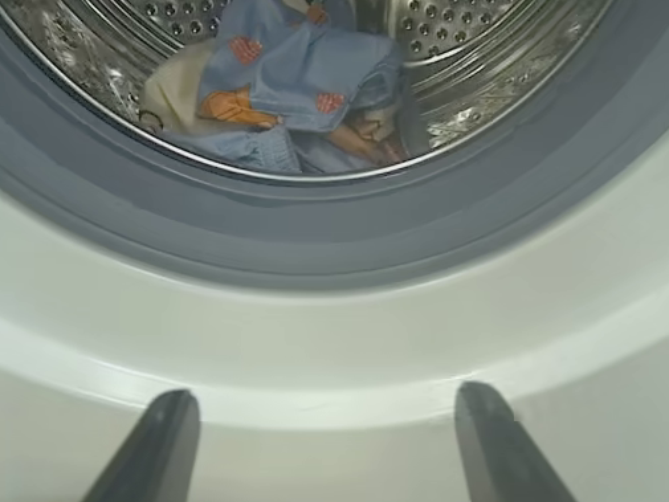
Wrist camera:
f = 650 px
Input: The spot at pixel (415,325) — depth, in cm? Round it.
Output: 30 centimetres or so.
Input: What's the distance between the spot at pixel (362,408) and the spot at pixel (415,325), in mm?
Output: The distance is about 55 millimetres.
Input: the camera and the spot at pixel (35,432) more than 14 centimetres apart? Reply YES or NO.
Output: YES
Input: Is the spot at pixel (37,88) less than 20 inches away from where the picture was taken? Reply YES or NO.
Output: YES
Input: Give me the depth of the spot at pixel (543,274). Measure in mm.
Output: About 278 millimetres.
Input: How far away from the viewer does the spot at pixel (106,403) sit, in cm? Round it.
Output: 31 centimetres.
